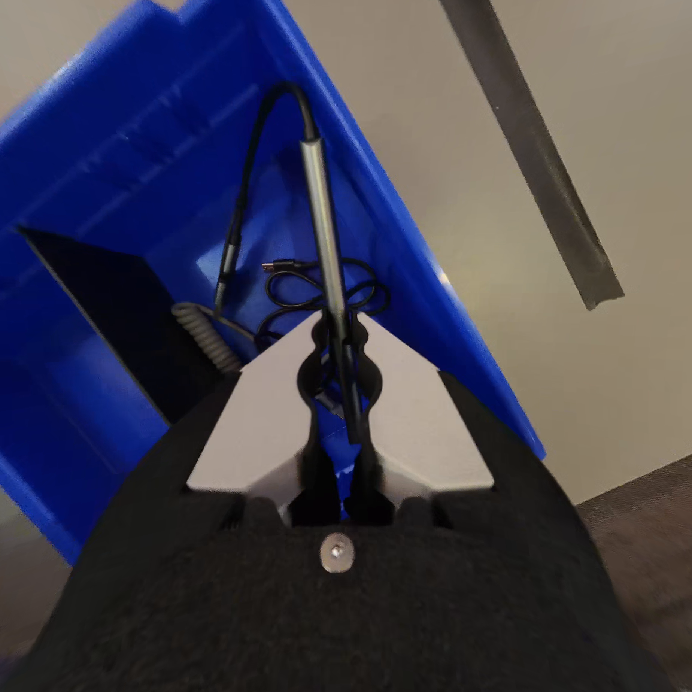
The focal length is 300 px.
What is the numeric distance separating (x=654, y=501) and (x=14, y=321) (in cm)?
146.8

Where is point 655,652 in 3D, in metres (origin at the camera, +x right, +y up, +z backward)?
(1.054, -1.049, -1.042)

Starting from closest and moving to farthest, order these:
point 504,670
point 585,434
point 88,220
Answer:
point 504,670, point 88,220, point 585,434

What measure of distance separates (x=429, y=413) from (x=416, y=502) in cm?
2.5

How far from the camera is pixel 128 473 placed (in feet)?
0.807

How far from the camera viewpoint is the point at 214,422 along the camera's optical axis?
77 millimetres

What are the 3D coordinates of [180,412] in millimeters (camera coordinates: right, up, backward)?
(-90, -36, -162)

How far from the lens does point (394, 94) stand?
189 mm

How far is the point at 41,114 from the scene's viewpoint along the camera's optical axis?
0.352 feet

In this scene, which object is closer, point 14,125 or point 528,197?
point 14,125

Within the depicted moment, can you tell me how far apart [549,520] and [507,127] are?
22.4 cm

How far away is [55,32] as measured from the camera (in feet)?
0.623

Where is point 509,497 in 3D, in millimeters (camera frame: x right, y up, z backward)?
(33, -31, -62)

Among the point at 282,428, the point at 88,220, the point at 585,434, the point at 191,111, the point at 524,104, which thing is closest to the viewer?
the point at 282,428

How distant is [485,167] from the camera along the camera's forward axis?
194 mm

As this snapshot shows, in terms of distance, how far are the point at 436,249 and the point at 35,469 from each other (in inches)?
12.27

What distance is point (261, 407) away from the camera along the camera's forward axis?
0.269ft

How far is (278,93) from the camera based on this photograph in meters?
0.121

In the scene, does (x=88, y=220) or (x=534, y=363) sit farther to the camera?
(x=534, y=363)

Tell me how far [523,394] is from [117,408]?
309 mm

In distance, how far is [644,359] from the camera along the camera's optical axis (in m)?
0.212

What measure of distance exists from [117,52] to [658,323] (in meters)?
0.321

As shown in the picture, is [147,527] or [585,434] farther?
[585,434]
